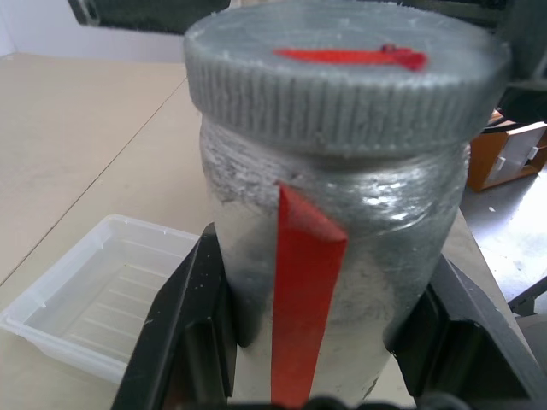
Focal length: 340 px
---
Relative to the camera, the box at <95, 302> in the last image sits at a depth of 0.252 metres.
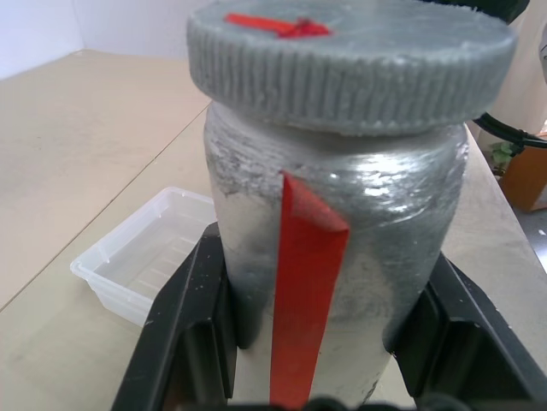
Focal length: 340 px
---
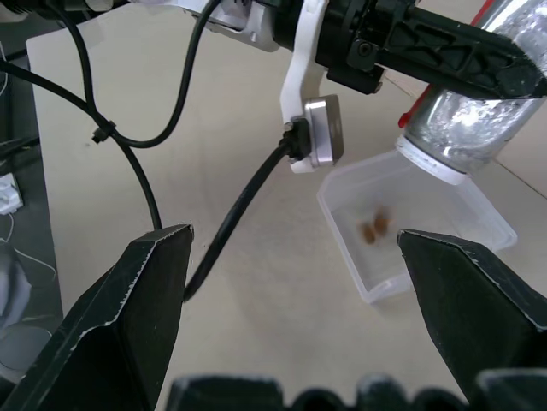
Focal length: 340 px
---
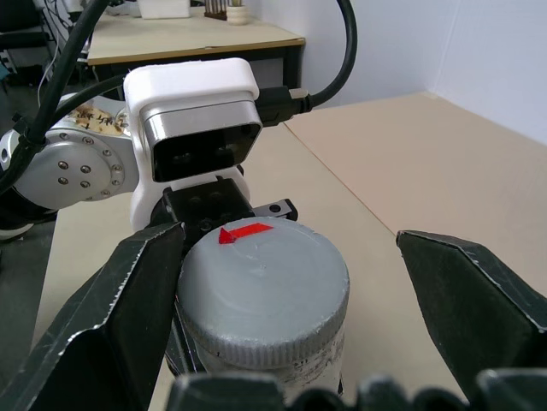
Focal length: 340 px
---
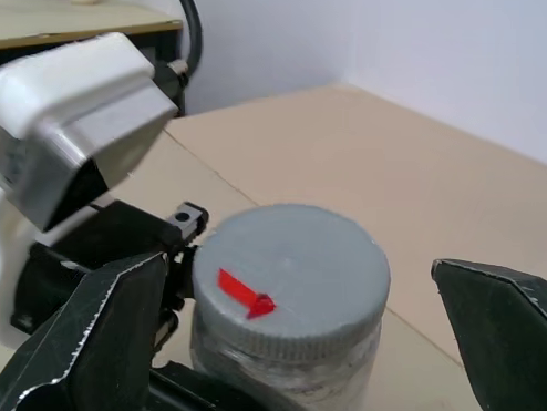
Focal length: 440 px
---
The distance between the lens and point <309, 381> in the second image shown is 0.072 metres.
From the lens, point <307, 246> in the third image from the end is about 0.290 metres away.
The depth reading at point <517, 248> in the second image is 0.301 metres.
